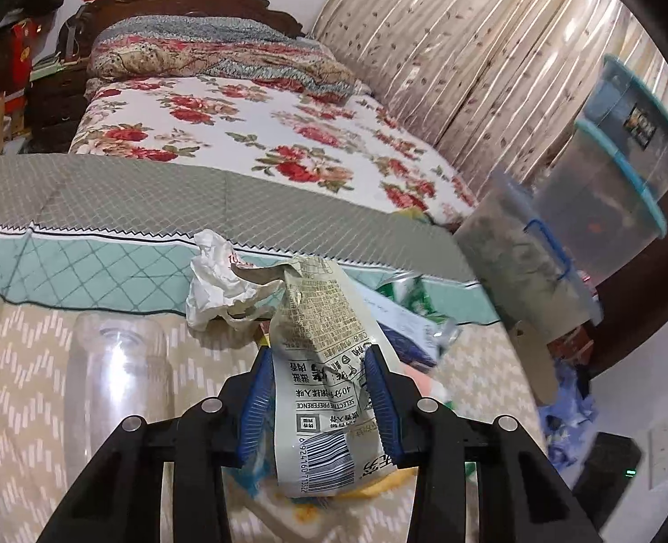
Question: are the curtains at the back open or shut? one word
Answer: shut

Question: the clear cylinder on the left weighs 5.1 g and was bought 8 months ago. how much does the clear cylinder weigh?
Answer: the clear cylinder weighs 5.1 g.

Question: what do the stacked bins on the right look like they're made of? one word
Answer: plastic

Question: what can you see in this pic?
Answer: a black and blue gripper around a printed wrapper, more crumpled packaging, a clear cylinder, a bed with floral bedding, curtains and some storage bins.

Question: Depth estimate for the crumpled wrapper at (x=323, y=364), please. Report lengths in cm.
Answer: approx. 12.1 cm

